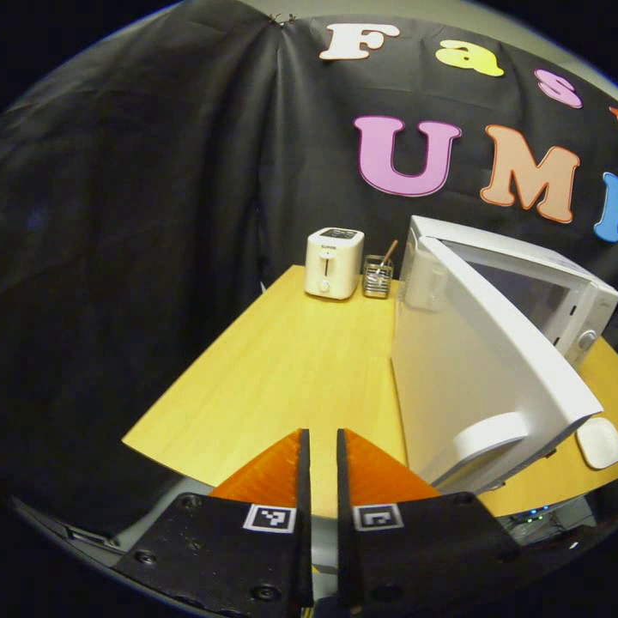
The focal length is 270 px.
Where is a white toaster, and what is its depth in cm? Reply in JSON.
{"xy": [334, 261], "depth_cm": 61.2}
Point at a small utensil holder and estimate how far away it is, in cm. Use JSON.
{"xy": [377, 276], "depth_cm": 71.2}
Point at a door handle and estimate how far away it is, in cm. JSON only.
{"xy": [482, 433], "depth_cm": 11.9}
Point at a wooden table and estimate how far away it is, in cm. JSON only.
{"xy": [288, 369], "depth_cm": 43.7}
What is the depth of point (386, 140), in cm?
62.4
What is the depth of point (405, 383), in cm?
35.5
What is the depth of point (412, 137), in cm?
59.6
